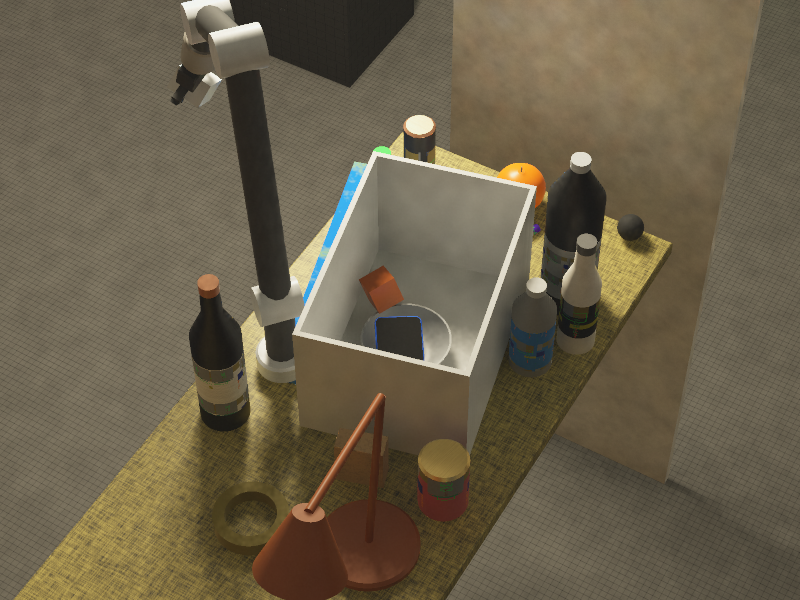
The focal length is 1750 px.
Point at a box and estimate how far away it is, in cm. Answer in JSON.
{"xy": [361, 458], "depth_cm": 252.3}
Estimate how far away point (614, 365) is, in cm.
351.7
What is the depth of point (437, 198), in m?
2.731
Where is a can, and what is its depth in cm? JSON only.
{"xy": [443, 480], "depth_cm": 244.9}
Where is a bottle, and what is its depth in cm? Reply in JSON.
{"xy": [580, 300], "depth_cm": 262.9}
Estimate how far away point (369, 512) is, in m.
2.450
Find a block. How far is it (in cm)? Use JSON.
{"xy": [381, 289], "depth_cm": 270.9}
